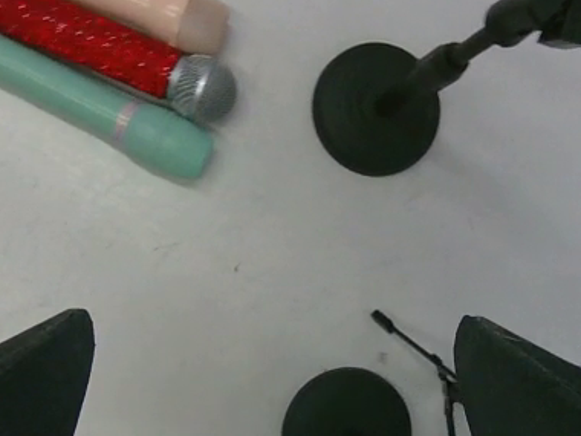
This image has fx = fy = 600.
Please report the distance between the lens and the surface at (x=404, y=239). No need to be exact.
51 centimetres
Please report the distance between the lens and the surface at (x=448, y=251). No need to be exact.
52 centimetres
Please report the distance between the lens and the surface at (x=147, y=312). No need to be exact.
47 centimetres
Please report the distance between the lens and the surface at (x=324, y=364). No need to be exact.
50 centimetres
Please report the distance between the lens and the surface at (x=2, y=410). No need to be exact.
10 centimetres
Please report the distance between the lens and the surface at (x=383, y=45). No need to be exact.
51 centimetres
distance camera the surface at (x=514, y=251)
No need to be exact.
53 centimetres
